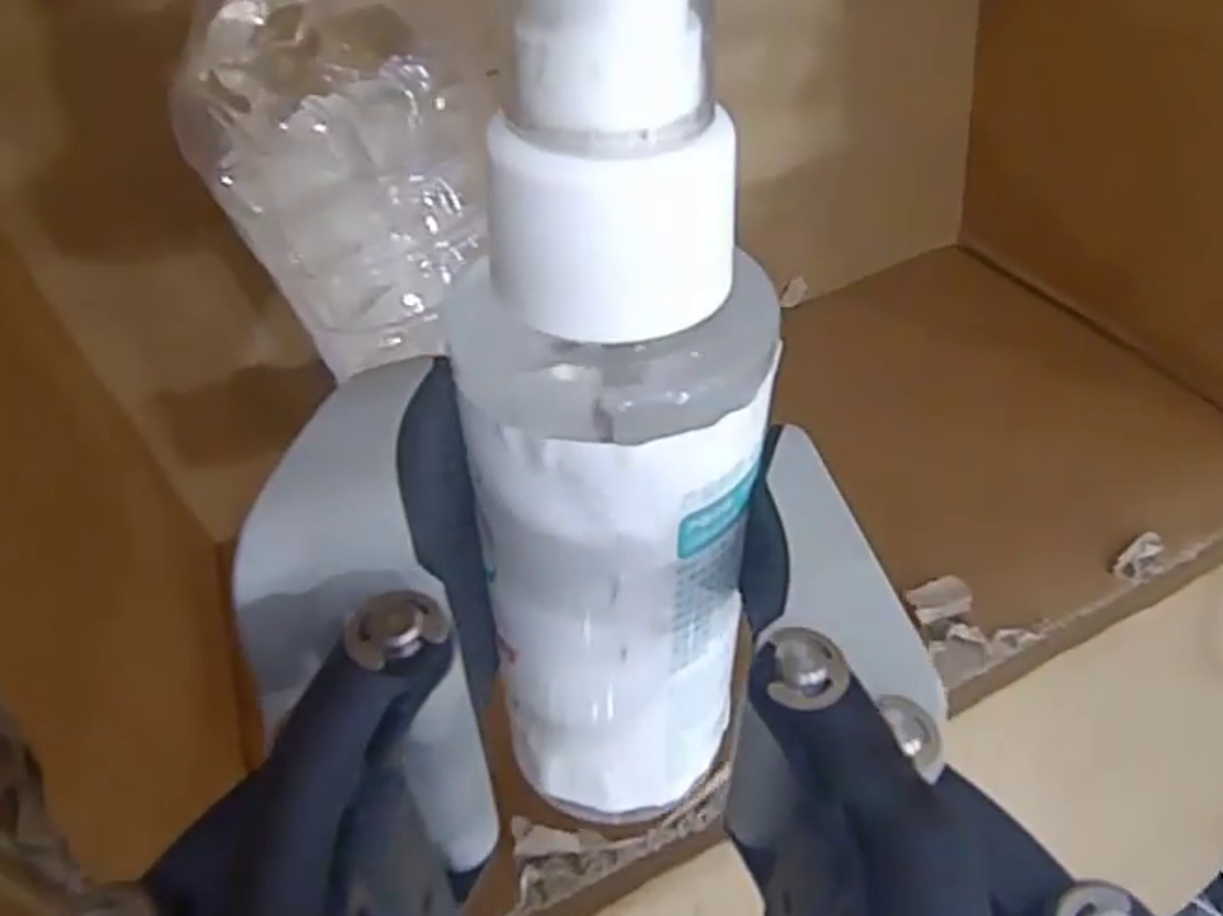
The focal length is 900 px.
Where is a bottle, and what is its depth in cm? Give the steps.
Location: (326, 123)
Opposite edges: (187, 154), (404, 7)
Size in the image = sqrt((404 - 187)^2 + (154 - 7)^2) = 262 px
Actual size: about 5.7 cm
Depth = focal length * actual size / size in the image = 900 * 5.7 / 262 = 19.6 cm
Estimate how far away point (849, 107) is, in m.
0.284
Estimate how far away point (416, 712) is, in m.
0.090
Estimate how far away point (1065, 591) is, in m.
0.217
